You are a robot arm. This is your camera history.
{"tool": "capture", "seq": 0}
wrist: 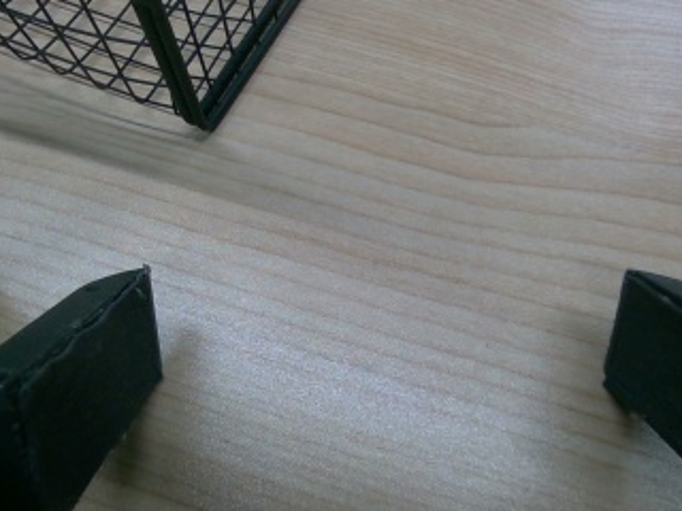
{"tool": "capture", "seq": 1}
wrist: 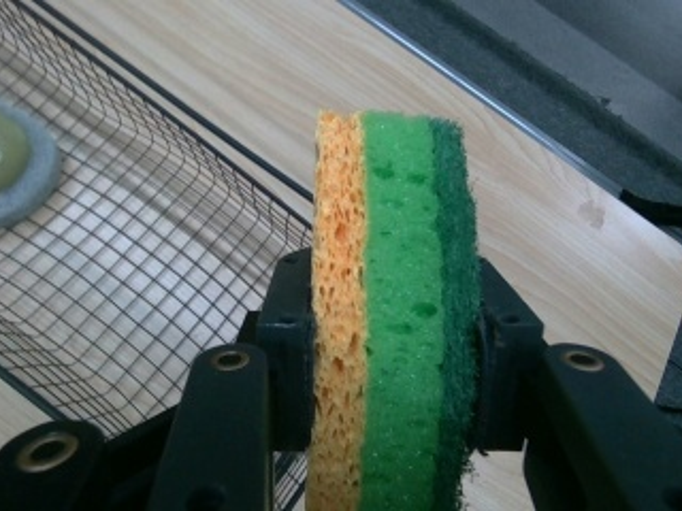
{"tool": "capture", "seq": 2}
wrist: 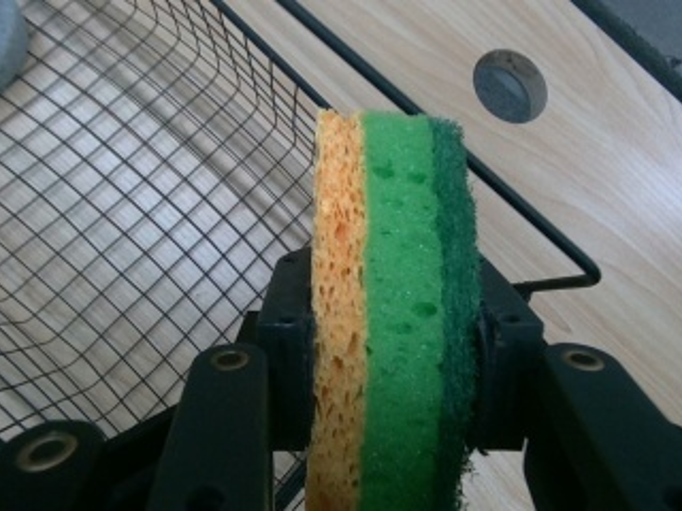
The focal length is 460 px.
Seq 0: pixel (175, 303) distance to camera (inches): 4.1
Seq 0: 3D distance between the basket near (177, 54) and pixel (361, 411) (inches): 3.3
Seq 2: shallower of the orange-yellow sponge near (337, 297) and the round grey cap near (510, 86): orange-yellow sponge
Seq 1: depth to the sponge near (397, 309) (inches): 3.0
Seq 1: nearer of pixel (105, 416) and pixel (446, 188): pixel (446, 188)
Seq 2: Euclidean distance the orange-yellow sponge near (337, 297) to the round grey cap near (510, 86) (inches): 10.3
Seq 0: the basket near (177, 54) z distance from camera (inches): 3.9
